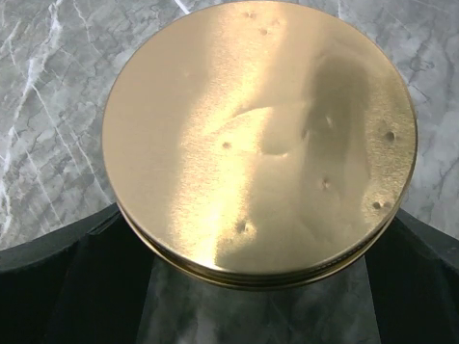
Query: 200 mm of clearance, enough for the round gold metal disc at (258, 132)? Answer in JSON.
Result: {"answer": true}
Query: camera to the round gold metal disc at (258, 132) distance pls
Report lengths in mm. Answer in JSON.
Result: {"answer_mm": 95}
